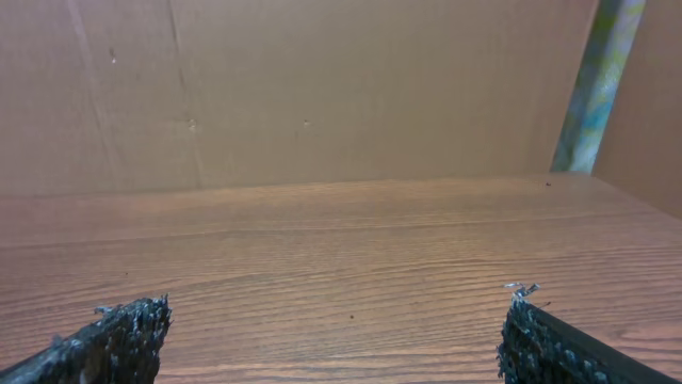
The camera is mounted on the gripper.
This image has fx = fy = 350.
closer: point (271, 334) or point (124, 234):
point (271, 334)
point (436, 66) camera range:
22.7 inches
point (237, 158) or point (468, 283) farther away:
point (237, 158)
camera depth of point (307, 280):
15.3 inches
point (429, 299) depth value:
14.1 inches
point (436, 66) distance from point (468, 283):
14.4 inches
